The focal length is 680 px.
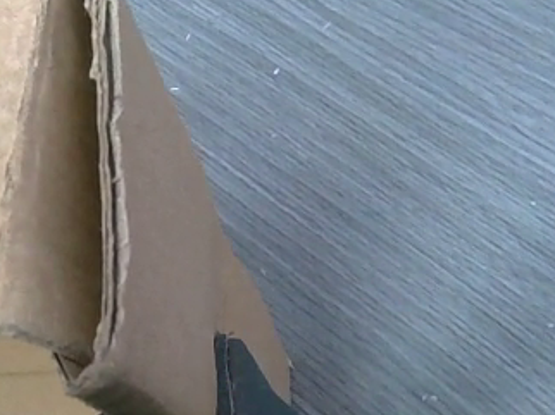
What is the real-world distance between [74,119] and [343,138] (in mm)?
190

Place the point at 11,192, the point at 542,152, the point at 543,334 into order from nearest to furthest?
1. the point at 11,192
2. the point at 543,334
3. the point at 542,152

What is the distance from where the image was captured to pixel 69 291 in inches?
2.80

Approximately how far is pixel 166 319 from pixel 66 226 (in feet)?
0.07

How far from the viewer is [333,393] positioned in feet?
0.77

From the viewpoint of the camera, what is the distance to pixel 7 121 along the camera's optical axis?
70 mm

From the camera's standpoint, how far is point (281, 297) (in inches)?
9.73

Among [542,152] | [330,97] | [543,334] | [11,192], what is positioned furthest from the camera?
[330,97]

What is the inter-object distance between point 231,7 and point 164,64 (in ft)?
0.12

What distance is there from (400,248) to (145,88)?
0.538 feet

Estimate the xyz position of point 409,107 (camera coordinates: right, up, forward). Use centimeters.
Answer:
(4.9, 3.7, 26.3)

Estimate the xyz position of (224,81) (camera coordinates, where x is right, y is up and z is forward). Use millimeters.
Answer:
(-22, 51, 280)

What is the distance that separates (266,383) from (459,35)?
0.649ft

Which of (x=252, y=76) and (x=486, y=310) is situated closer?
(x=486, y=310)

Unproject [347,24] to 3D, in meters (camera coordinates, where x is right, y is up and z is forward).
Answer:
(0.027, 0.072, 0.279)

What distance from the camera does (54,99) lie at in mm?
77

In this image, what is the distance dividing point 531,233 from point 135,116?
18.4 centimetres

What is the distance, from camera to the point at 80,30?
0.285 ft

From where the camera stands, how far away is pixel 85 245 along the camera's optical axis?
3.04 inches

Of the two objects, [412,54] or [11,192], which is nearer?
[11,192]

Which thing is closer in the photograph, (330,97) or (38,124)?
(38,124)

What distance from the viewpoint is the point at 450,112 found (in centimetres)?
26.0

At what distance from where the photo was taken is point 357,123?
0.27 meters
